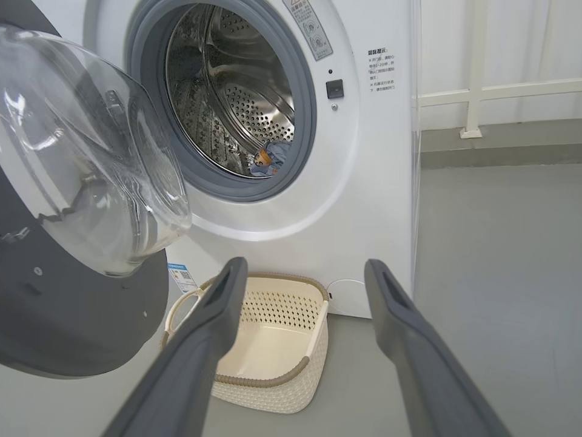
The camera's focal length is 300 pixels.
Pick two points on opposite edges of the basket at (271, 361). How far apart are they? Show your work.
Physical span ≈ 22.3 cm
Opposite edges: (256, 409), (300, 277)
Span in pixels = √((300 − 256)² + (409 − 277)²) = 139 px
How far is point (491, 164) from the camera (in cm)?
104.4
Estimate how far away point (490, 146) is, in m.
1.02
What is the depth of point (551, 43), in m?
0.88
